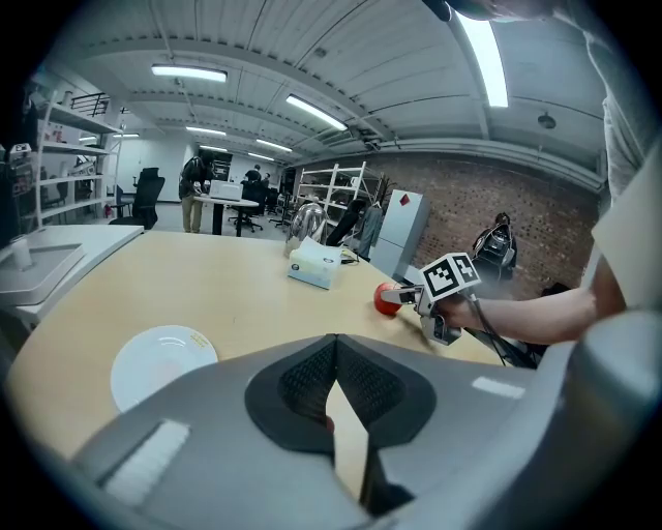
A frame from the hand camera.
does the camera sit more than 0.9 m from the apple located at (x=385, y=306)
No.
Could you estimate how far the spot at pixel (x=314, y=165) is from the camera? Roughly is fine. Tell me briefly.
The camera is 5.0 m from the spot at pixel (x=314, y=165).
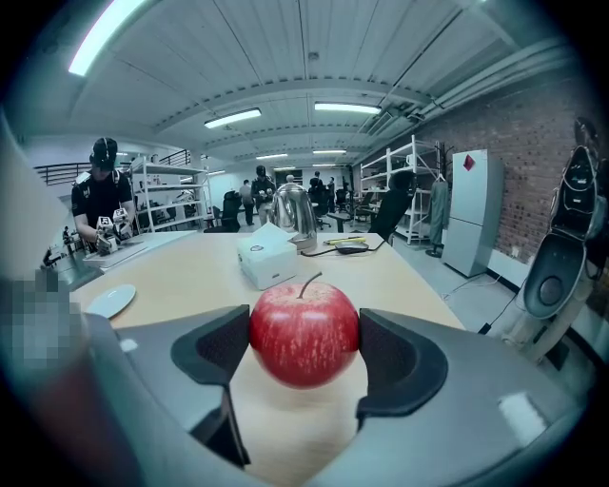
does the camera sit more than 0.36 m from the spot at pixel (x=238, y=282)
No.
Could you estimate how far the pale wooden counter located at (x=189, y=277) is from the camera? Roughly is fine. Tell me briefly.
The camera is 0.3 m from the pale wooden counter located at (x=189, y=277).
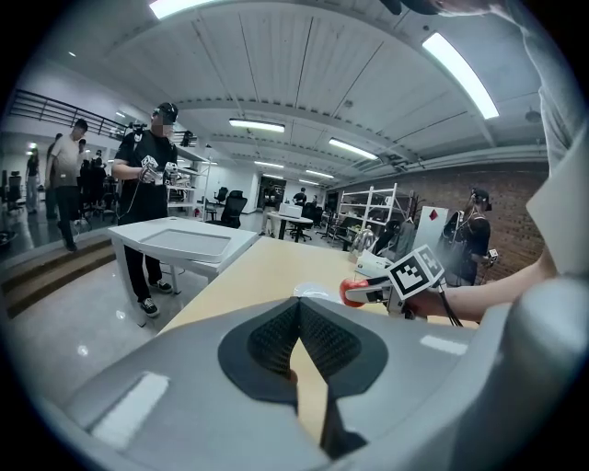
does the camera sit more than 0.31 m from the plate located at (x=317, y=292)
Yes.
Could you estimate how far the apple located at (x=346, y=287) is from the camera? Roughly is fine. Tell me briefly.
The camera is 0.3 m from the apple located at (x=346, y=287).
